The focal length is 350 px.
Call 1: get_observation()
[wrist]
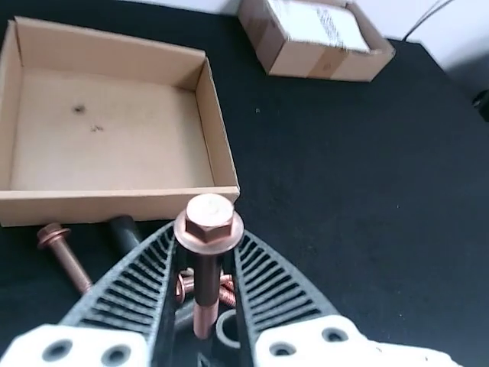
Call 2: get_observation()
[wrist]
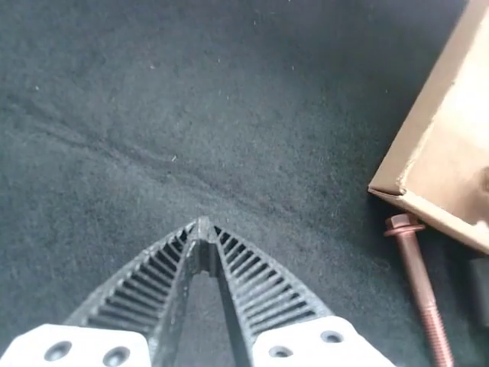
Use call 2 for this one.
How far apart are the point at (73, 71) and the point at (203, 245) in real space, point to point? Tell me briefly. roughly 12 centimeters
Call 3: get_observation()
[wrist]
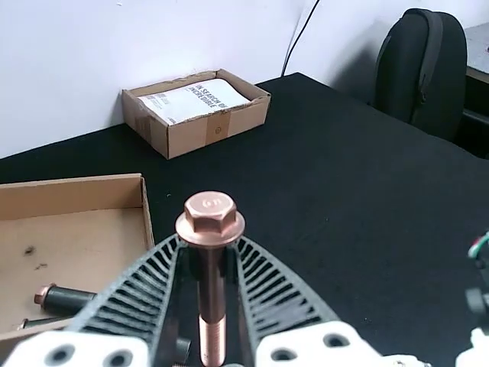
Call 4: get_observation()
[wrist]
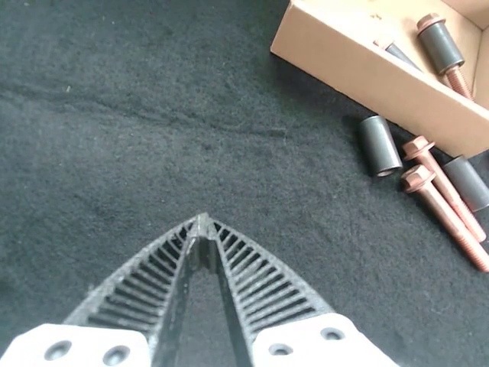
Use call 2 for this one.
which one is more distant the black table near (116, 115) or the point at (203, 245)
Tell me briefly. The black table near (116, 115).
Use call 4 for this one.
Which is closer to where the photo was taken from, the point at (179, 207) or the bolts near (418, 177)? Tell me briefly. I'd say the point at (179, 207).
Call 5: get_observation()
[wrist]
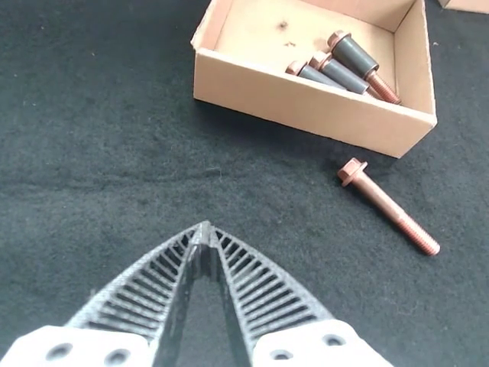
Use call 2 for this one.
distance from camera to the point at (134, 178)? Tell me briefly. Depth: 16 centimeters.
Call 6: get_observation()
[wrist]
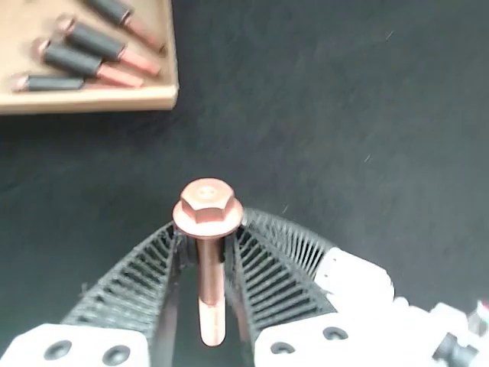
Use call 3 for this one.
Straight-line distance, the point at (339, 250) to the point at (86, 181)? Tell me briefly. The distance is about 27 centimeters.
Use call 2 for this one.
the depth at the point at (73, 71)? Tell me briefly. The camera is 17 centimeters from the point at (73, 71).
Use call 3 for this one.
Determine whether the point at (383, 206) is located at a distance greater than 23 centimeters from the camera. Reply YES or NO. YES
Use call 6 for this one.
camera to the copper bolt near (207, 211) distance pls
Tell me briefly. The camera is 11 centimeters from the copper bolt near (207, 211).
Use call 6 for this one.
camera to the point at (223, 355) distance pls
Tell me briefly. It's 28 centimeters away.
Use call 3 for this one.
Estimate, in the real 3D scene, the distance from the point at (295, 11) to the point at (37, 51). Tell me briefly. roughly 45 centimeters
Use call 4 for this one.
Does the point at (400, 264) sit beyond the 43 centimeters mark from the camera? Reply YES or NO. NO
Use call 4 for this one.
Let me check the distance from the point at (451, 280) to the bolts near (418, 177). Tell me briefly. I'd say 6 centimeters.
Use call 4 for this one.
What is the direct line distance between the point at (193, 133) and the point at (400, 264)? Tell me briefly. Looks like 13 centimeters.
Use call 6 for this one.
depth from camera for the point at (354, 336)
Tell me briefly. Somewhere near 7 centimeters.
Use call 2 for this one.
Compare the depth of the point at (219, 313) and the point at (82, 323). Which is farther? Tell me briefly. The more distant is the point at (219, 313).
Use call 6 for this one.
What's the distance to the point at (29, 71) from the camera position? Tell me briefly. Roughly 24 centimeters.
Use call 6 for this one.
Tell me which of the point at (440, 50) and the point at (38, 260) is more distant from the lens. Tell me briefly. The point at (440, 50) is the more distant one.
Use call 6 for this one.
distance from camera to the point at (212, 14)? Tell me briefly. It's roughly 28 centimeters from the lens.
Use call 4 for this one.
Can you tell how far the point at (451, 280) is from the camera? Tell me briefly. Close to 19 centimeters.
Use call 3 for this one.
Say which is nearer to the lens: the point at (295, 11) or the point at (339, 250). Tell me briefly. Pretty sure it's the point at (339, 250).
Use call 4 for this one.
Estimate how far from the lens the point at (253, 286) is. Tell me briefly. Maybe 9 centimeters.
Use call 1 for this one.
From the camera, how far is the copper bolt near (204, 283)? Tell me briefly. The camera is 12 centimeters from the copper bolt near (204, 283).
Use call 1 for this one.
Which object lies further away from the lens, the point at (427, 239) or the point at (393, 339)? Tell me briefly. the point at (427, 239)
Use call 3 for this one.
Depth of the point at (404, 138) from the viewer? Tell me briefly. Its depth is about 61 centimeters.
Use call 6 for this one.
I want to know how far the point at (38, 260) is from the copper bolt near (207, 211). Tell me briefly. ~20 centimeters
